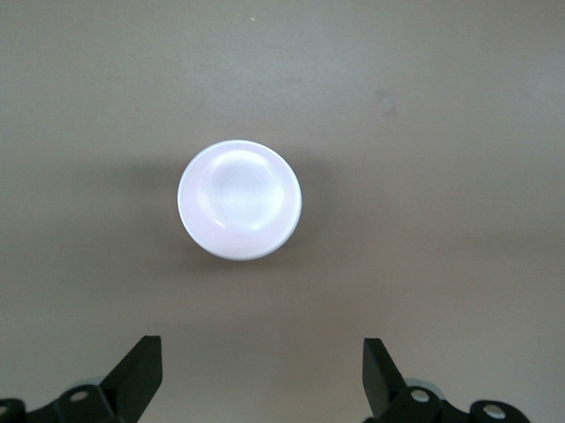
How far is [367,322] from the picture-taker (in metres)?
0.449

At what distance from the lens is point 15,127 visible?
13.49 inches

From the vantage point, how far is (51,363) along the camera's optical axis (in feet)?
1.378

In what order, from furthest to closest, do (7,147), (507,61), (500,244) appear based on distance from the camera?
(500,244)
(507,61)
(7,147)

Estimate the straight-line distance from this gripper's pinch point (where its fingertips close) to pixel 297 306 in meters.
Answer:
0.273

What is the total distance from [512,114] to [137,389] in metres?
0.450

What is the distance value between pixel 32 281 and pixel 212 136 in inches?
10.52

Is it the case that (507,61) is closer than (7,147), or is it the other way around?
(7,147)

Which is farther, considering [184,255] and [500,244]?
[500,244]

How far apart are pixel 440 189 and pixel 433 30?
6.83 inches

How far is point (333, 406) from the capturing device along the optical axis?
1.585 feet

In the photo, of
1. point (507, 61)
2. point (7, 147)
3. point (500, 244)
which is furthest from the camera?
point (500, 244)

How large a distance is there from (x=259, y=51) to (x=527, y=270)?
437 mm

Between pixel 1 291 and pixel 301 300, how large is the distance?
34.8cm

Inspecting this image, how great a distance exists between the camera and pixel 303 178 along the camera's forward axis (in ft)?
1.271

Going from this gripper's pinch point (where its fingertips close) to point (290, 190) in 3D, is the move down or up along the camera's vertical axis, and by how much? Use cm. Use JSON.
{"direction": "up", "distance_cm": 8.8}

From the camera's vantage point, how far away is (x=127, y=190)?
0.371m

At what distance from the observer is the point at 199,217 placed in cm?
36.6

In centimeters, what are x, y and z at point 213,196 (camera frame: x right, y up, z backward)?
(-7.9, 2.0, -37.4)

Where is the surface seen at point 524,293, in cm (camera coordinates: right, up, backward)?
(32.6, -10.6, -46.1)

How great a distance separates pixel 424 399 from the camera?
101mm

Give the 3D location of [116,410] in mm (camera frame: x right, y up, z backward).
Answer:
(-55, -64, -111)

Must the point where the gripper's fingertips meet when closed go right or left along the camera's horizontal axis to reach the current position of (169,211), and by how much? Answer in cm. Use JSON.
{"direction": "left", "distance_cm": 12.0}

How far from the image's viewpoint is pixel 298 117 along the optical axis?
0.368 meters

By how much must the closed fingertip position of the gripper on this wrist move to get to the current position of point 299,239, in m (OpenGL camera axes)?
(0.027, 0.034, -0.243)

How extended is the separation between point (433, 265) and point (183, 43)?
1.269ft
